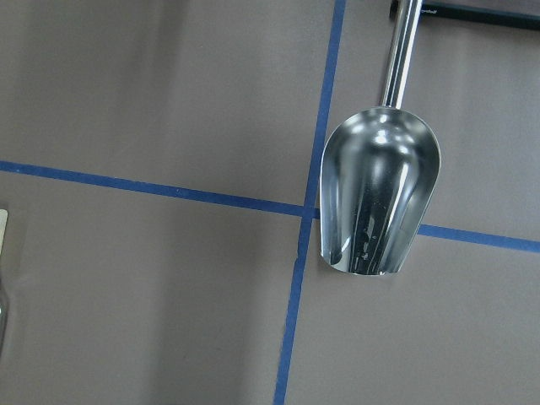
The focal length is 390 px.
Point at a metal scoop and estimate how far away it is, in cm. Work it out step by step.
Location: (380, 198)
Edge pixels: (342, 122), (440, 155)
Size in pixels = √((440 − 342)² + (155 − 122)²) = 103 px
True size ≈ 8.4 cm
Distance = focal length × true size ÷ size in pixels = 390 × 8.4 ÷ 103 = 31.8 cm
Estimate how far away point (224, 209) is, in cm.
37.0
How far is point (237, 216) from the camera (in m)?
0.369
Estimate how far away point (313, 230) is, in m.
0.364
